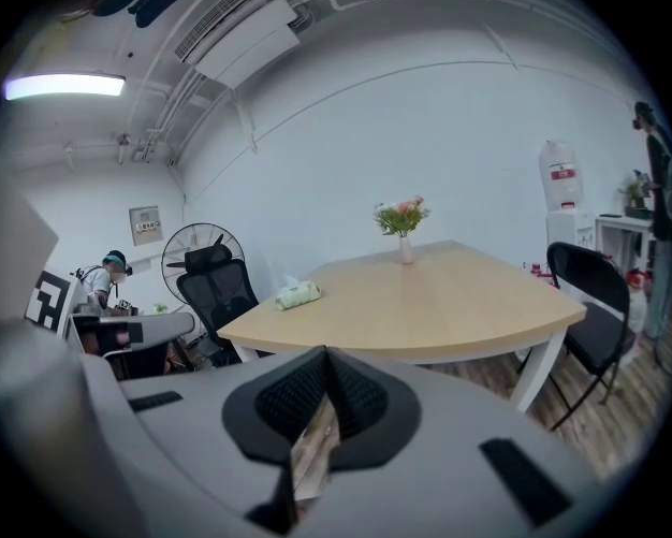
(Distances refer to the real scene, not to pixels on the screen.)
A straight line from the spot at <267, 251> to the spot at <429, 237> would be 1.450 metres long.
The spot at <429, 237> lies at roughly 1.043 metres from the camera.
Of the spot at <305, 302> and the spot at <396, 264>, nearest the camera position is the spot at <305, 302>.
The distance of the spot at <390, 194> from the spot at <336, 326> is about 1.022 metres.
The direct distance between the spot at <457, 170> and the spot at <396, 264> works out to 0.837 metres.
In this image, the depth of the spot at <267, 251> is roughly 1.568 metres.
